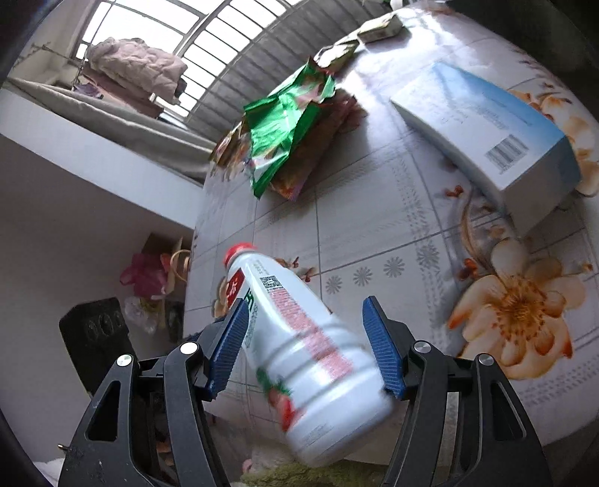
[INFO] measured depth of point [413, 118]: 145 millimetres
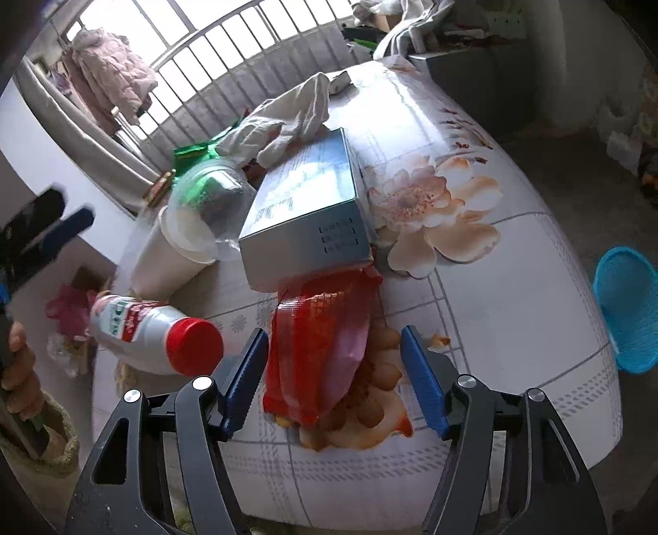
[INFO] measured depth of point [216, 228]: 165 millimetres
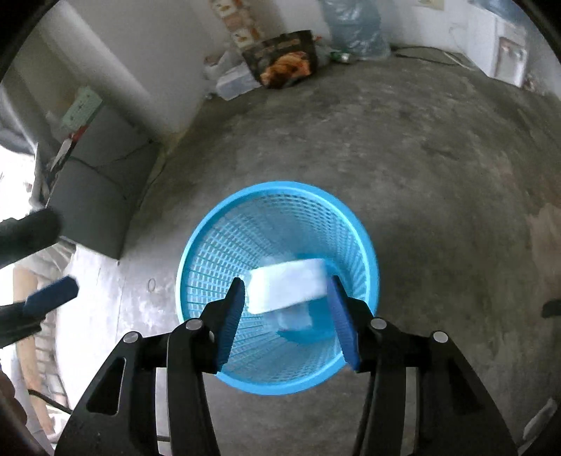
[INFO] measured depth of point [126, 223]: 728 millimetres
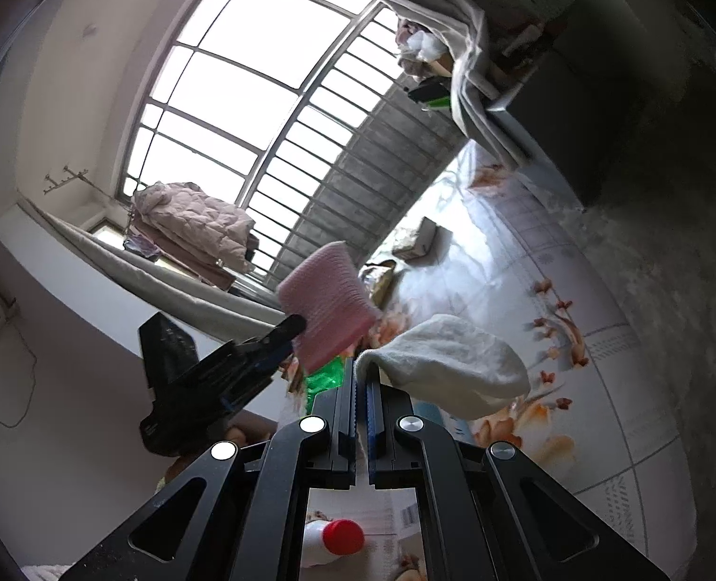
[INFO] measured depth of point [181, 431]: 173 millimetres
